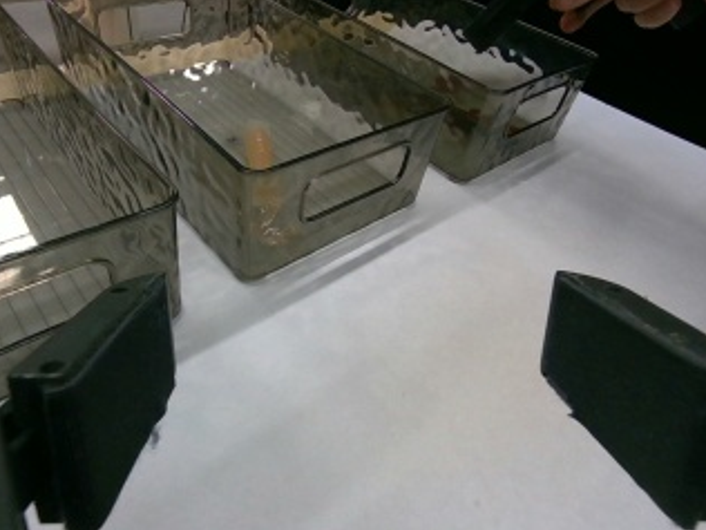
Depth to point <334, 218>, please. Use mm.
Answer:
286
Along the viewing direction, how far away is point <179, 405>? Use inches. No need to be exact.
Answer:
8
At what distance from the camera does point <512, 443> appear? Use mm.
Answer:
231
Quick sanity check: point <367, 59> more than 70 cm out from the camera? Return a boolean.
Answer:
false
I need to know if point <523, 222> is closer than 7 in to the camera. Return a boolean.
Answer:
false
